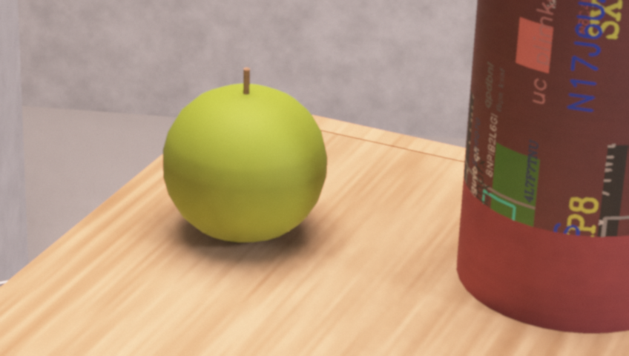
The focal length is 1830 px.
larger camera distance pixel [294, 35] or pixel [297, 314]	Pixel [294, 35]
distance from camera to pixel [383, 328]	66.0 cm
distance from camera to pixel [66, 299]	67.1 cm
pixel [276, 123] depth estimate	68.6 cm
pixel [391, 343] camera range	65.2 cm
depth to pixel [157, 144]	362.7 cm
